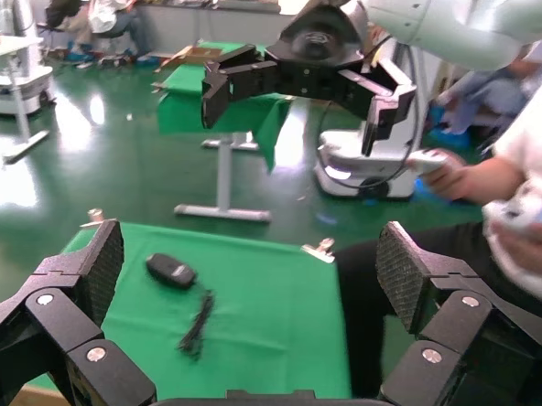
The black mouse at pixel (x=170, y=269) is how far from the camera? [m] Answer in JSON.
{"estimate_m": 0.77}

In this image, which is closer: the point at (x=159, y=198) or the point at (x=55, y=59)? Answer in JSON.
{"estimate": "point at (x=159, y=198)"}

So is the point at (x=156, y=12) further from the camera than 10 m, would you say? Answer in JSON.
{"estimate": false}

